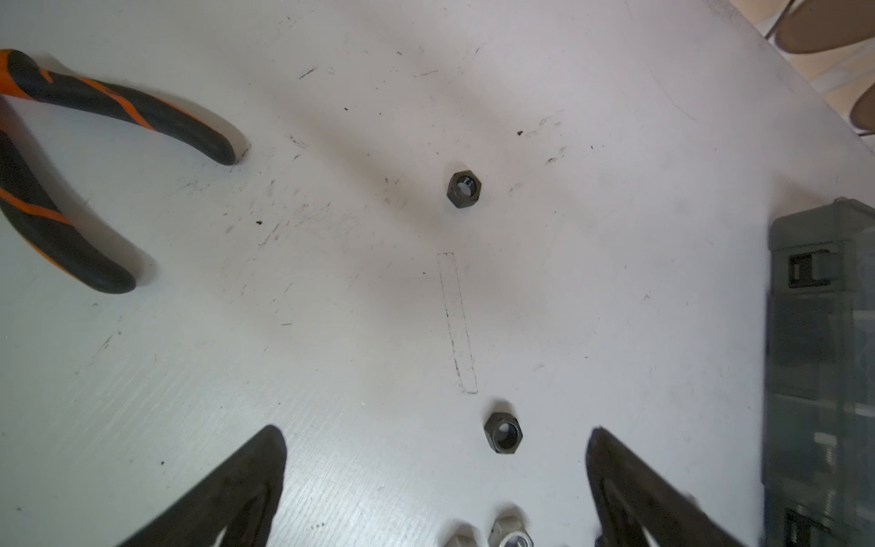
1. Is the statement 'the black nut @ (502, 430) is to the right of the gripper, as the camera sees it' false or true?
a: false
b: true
b
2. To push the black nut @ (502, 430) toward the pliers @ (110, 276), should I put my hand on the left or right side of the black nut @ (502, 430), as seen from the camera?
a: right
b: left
a
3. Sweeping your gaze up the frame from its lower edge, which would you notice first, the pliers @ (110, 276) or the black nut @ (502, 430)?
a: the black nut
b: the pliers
a
